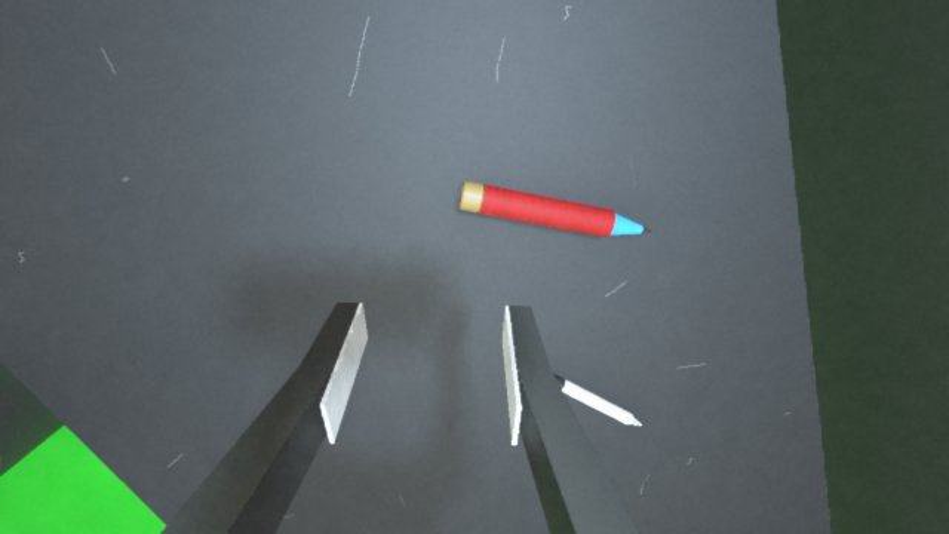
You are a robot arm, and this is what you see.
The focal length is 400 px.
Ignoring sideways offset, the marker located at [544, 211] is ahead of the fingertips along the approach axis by 10.7 centimeters.
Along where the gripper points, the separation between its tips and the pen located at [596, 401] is 9.1 centimeters.
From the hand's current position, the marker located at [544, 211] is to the right.
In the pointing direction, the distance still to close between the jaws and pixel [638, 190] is 12.9 centimeters.
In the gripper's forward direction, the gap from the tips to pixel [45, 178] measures 11.1 centimeters.
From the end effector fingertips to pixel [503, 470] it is 23.6 centimeters.
